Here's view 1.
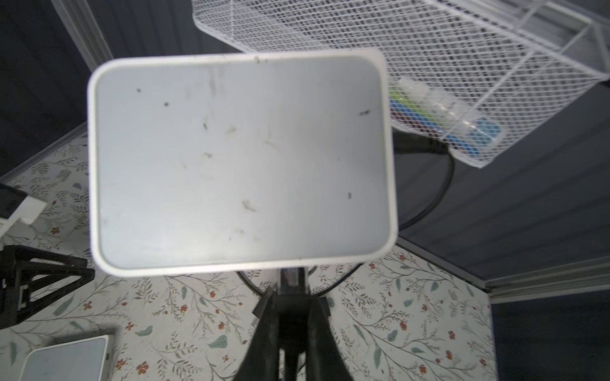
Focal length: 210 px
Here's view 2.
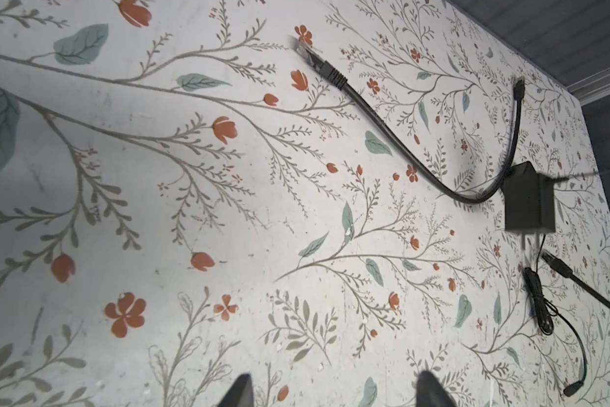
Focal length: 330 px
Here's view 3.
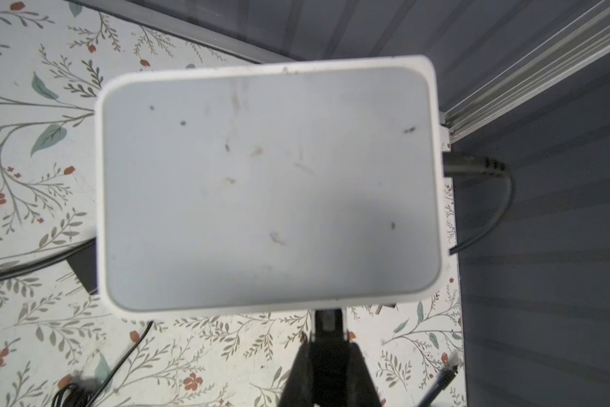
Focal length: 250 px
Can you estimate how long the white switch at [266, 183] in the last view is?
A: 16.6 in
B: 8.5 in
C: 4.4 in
C: 4.4 in
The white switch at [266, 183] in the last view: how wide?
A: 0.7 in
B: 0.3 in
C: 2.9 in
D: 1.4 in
C: 2.9 in
